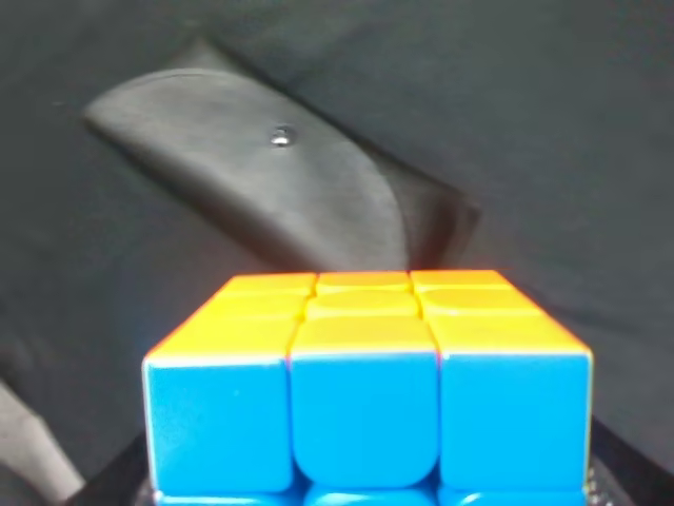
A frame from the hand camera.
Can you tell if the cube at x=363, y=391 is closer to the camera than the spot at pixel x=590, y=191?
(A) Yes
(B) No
A
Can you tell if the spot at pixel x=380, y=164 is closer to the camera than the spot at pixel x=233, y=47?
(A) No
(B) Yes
B
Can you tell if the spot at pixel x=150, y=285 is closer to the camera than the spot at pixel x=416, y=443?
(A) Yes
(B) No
B
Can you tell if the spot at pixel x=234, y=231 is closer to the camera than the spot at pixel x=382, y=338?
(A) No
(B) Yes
A
